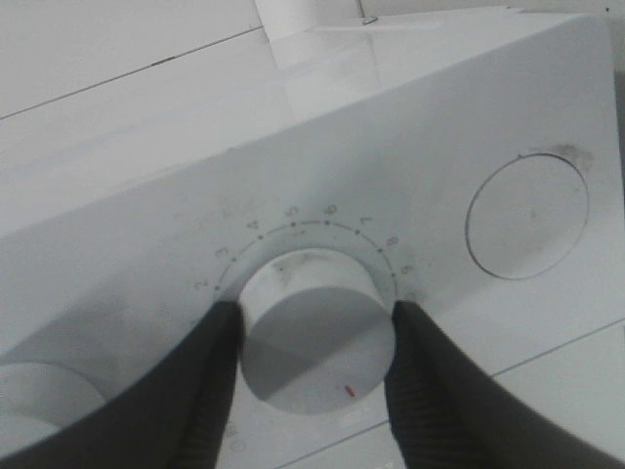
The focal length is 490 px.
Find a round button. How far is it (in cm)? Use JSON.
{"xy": [527, 216], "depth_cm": 12.5}
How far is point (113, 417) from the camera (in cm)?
7.0
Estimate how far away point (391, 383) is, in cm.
11.1
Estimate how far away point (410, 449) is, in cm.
9.8
